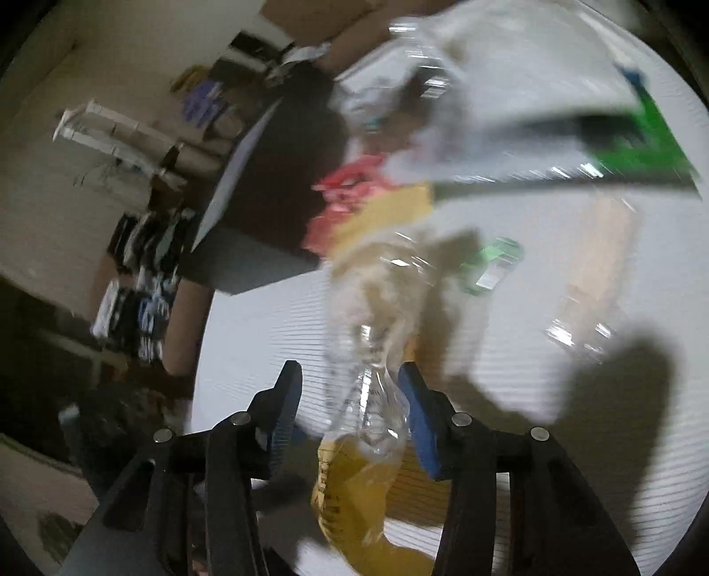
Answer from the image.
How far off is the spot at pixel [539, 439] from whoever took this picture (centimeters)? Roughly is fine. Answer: 6 centimeters, roughly.
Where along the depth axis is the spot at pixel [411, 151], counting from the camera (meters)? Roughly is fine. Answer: Roughly 0.21 meters.
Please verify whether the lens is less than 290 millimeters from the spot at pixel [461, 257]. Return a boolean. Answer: True
